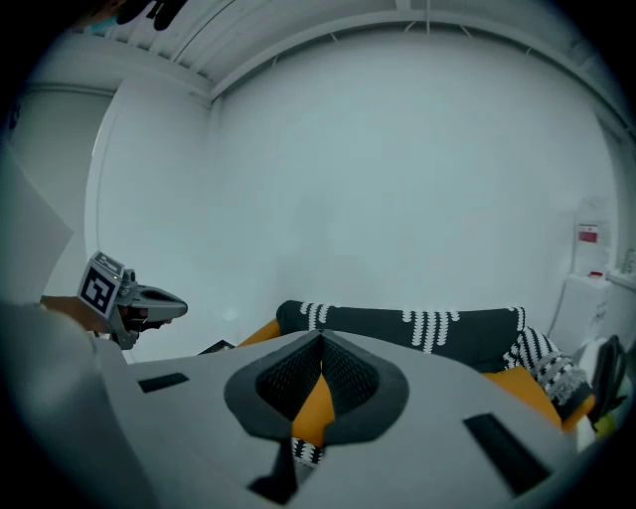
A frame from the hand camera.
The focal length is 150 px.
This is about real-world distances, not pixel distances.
The straight-line distance between the spot at pixel (419, 151) and the spot at pixel (249, 172) is 1.106 m.
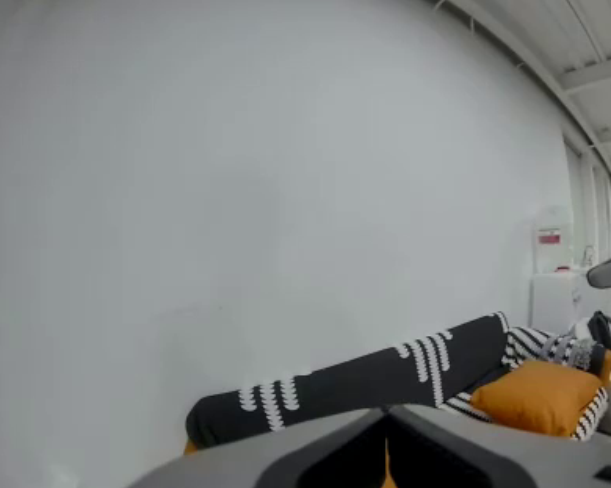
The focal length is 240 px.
The straight-line distance between the spot at pixel (535, 421) and the spot at pixel (378, 111) is 1.264 m.
